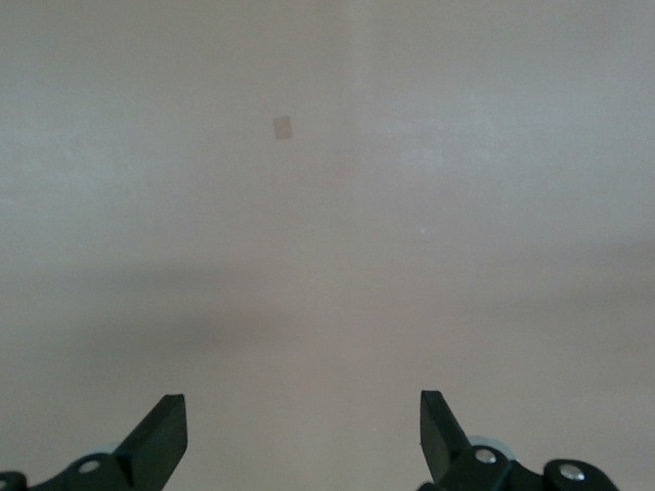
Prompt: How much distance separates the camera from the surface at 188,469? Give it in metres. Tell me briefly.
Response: Depth: 0.616 m.

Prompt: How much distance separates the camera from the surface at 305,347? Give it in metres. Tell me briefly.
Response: Depth: 0.594 m.

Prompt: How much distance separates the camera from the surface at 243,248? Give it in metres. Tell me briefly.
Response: Depth: 0.569 m.

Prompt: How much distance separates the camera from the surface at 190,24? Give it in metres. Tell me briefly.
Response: Depth: 0.521 m.

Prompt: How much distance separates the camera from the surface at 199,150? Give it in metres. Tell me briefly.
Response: Depth: 0.546 m.

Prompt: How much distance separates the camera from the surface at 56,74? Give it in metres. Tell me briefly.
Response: Depth: 0.523 m.

